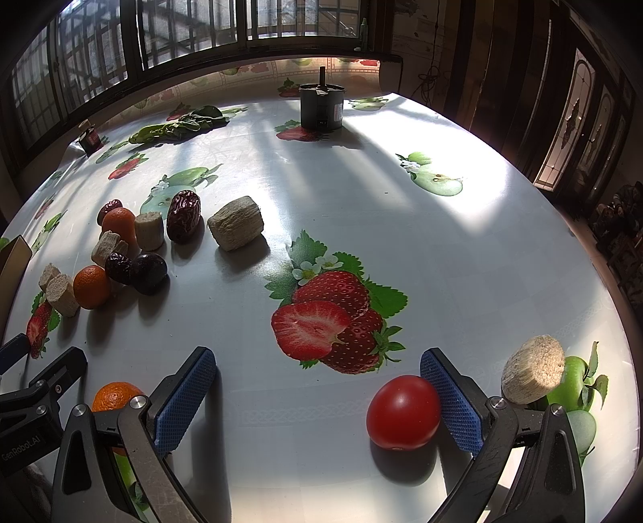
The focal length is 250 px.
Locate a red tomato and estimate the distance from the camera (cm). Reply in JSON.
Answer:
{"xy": [403, 411], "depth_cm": 7.5}

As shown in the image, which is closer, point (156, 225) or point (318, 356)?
point (318, 356)

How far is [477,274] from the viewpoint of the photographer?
14.0 centimetres

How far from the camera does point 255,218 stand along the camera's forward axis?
0.472ft

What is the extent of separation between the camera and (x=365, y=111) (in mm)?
335

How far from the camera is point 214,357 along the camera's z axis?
106 millimetres

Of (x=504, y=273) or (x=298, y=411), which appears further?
(x=504, y=273)

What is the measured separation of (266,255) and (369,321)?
0.074 meters

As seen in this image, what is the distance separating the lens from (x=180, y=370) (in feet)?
0.269

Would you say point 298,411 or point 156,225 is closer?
point 298,411

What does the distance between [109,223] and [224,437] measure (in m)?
0.169

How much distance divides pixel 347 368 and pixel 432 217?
0.440ft

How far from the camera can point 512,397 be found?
85mm

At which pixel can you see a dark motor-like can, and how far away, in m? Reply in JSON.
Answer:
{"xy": [321, 107], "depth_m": 0.251}

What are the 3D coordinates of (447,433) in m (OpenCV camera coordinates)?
(0.061, 0.073, 0.086)

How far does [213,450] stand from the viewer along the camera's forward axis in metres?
0.083

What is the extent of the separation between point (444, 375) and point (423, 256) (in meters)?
0.087

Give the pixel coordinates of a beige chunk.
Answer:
(533, 374)

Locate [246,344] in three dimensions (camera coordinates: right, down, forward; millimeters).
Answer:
(-35, 33, 116)

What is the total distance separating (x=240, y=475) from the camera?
78mm
